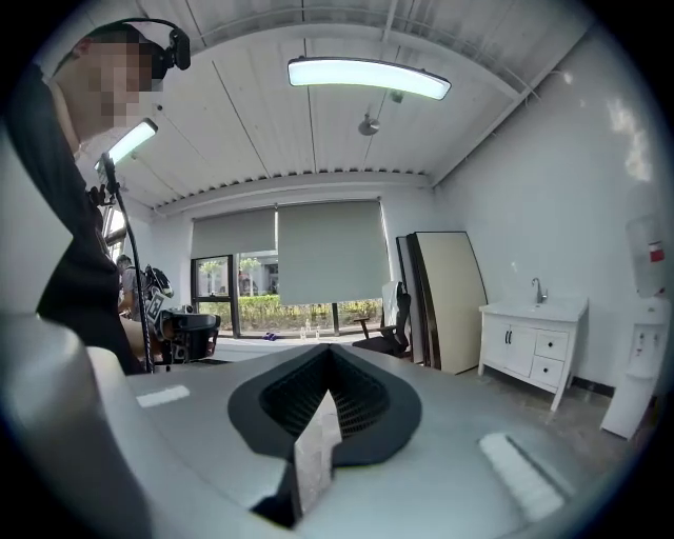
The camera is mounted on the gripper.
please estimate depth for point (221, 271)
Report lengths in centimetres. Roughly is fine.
247 centimetres
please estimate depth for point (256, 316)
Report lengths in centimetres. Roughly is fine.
243 centimetres
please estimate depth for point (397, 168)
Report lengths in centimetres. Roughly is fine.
226 centimetres
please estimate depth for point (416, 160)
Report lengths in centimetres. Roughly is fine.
203 centimetres
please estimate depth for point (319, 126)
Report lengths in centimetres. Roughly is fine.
145 centimetres
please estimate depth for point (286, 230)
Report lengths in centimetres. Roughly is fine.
248 centimetres
